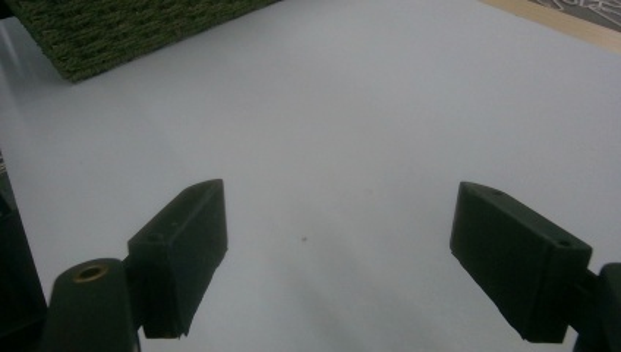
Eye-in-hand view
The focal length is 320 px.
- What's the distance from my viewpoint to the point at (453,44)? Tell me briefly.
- Roughly 12.8 in.
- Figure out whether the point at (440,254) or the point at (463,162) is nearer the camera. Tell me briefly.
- The point at (440,254).
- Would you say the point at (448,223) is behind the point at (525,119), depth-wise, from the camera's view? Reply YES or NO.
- NO.
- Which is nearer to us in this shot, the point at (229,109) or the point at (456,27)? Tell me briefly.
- Closer: the point at (229,109)
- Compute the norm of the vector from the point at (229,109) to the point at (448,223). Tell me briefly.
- Roughly 7.6 in.
